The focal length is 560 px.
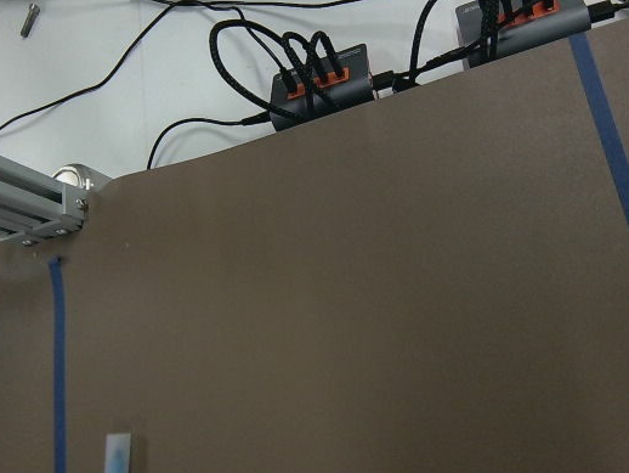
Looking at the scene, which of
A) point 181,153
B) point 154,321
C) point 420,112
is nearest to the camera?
point 420,112

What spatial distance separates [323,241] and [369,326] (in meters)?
0.064

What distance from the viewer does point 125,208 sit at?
0.433 metres

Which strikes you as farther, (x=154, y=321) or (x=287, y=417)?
(x=154, y=321)

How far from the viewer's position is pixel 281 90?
0.512 metres

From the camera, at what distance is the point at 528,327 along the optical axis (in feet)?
1.026

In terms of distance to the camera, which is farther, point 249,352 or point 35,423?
point 35,423

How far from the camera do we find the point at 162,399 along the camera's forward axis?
0.388 metres

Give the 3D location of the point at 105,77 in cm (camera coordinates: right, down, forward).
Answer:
(-23.4, -17.8, 63.2)

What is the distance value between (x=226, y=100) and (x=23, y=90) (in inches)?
11.24

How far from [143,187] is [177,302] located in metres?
0.095

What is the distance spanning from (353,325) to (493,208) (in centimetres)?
11.2

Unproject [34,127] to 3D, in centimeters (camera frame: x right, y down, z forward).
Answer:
(-32.3, -12.6, 65.5)

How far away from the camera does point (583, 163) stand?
322mm

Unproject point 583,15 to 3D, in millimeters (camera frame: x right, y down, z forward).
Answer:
(203, -167, 411)

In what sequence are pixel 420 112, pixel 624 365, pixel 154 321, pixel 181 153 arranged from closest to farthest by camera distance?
pixel 624 365 < pixel 420 112 < pixel 154 321 < pixel 181 153

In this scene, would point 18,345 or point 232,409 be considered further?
point 18,345

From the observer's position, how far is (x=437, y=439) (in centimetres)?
31.7

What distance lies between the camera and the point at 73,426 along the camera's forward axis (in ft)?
1.341

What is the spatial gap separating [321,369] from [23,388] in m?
0.240

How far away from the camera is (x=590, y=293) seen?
0.305 metres

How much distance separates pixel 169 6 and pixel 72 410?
0.432m

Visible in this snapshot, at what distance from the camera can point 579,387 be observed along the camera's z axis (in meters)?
0.296
